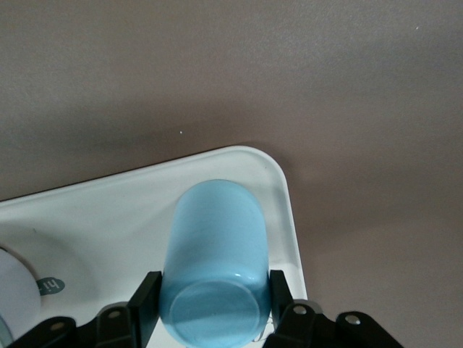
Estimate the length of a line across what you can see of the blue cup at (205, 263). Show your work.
Actual size ≈ 5.5 cm
Edges: (164, 263), (268, 263)
Size in pixels = 268 - 164 = 104 px
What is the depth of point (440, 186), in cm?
21.8
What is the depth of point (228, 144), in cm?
20.0
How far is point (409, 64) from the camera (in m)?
0.188
